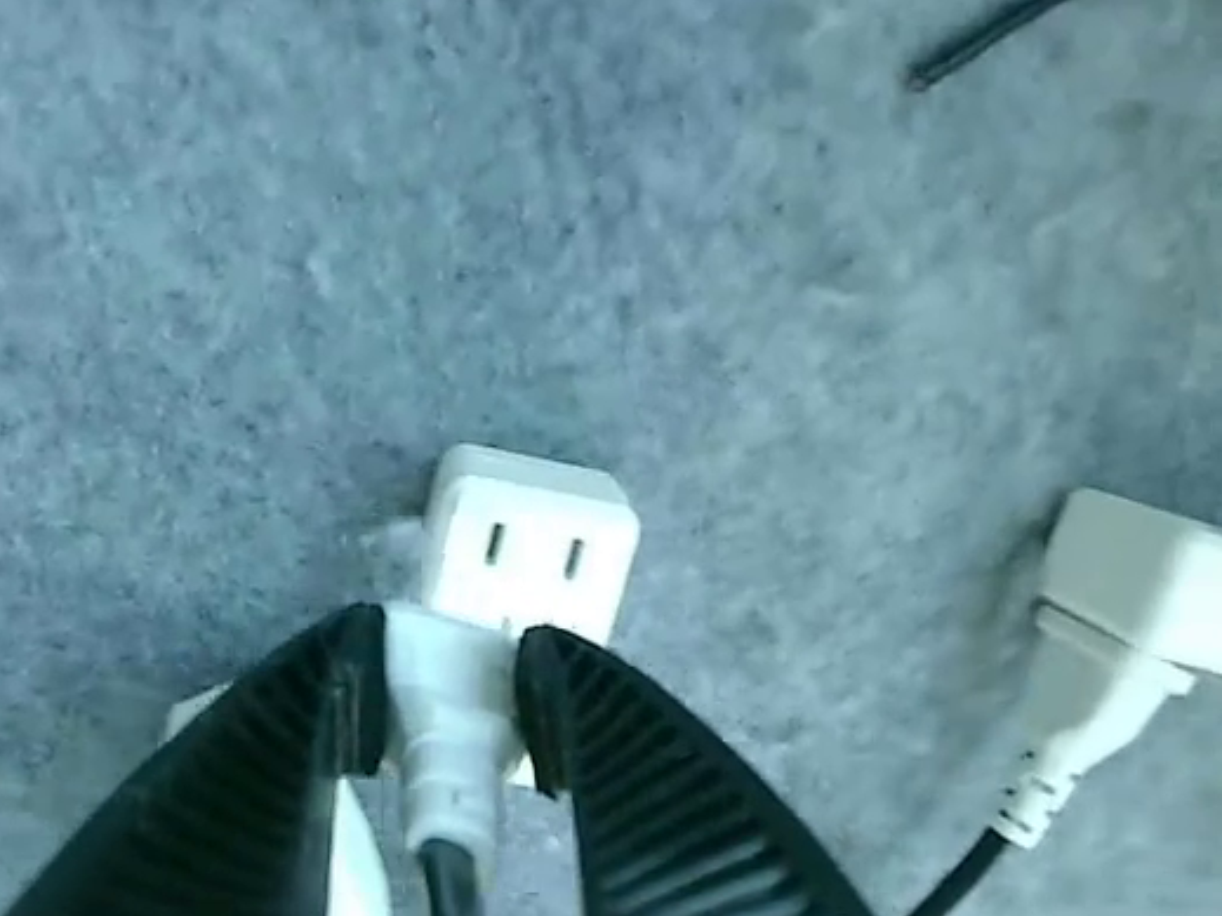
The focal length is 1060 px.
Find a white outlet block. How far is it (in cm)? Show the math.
Position in the image: (533, 547)
Edges: (425, 522), (630, 567)
Size in the image = √((630 - 425)² + (567 - 522)²) = 210 px
Physical size ≈ 3.1 cm
Distance from the camera = focal length × physical size / size in the image = 1060 × 3.1 / 210 = 15.6 cm
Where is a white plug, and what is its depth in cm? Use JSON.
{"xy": [443, 731], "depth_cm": 11.6}
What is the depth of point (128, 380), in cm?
16.0
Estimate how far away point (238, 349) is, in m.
0.161
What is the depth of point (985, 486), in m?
0.180
